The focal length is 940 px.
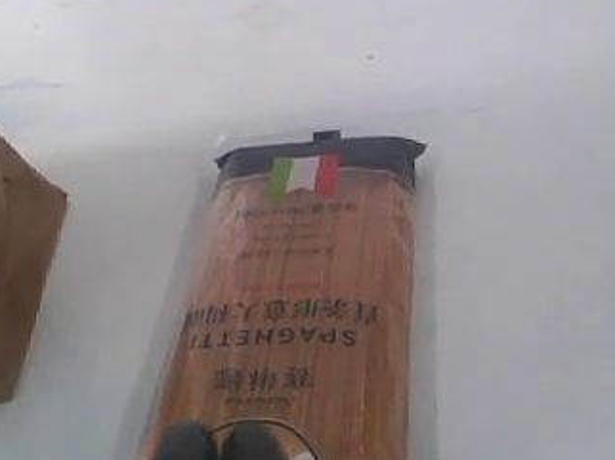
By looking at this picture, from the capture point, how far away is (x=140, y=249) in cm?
46.1

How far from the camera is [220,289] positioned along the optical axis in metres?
0.395

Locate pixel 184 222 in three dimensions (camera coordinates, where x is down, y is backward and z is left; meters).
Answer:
(-0.004, -0.476, 0.063)

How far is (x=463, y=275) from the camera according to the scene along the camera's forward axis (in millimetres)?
413

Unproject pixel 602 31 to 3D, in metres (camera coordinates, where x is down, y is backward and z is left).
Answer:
(-0.115, -0.574, -0.169)

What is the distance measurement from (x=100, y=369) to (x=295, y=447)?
116mm

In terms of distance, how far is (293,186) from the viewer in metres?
0.454

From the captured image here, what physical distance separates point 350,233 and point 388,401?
97 millimetres

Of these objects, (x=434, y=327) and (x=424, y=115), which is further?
(x=424, y=115)

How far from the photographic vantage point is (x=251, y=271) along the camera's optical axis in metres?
0.403

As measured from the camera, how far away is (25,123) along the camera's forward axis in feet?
1.939

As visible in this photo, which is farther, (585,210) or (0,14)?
(0,14)

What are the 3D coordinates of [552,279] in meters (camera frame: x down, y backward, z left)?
(0.021, -0.402, -0.100)

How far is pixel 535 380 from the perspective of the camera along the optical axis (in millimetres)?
358

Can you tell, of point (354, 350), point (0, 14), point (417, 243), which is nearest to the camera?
point (354, 350)

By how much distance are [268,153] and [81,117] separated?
0.162 m

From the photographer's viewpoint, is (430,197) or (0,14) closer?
(430,197)

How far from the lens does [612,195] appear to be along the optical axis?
443 mm

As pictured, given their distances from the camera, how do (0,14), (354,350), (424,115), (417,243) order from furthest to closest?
(0,14), (424,115), (417,243), (354,350)

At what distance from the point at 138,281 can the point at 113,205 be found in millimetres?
74

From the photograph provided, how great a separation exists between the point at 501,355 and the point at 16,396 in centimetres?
19.7

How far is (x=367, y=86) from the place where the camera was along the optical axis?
0.563 m

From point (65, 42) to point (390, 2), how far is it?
0.780 ft
